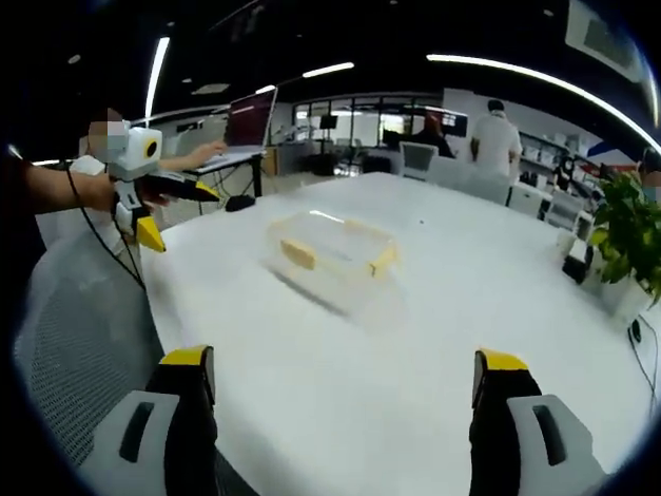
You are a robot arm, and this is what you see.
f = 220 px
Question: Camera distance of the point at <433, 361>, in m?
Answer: The point at <433, 361> lies at roughly 0.195 metres from the camera.

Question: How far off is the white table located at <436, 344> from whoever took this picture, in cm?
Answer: The z-distance from the camera to the white table located at <436, 344> is 21.5 centimetres.

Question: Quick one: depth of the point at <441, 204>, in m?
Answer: The point at <441, 204> appears at a camera distance of 0.698 metres.

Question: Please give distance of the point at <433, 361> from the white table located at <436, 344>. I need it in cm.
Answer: The distance separating the point at <433, 361> and the white table located at <436, 344> is roughly 2.5 centimetres.

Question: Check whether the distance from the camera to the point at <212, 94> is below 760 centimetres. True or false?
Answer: true

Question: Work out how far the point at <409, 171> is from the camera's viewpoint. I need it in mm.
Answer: In camera coordinates, the point at <409, 171> has a depth of 2146 millimetres.

